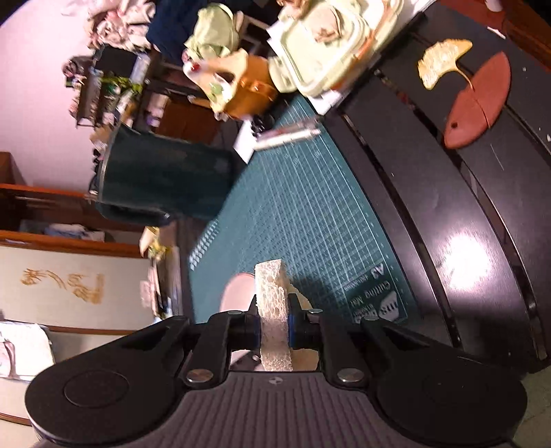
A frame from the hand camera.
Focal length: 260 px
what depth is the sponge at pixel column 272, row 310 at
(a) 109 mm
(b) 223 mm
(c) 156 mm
(a)
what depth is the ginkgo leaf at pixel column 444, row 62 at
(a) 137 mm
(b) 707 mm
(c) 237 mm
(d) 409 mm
(a)
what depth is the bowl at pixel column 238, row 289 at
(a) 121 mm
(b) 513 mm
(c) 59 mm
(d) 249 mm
(d)
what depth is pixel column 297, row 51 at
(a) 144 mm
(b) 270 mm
(b)
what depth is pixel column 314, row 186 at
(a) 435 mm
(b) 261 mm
(b)
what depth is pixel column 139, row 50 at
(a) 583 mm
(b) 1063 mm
(b)
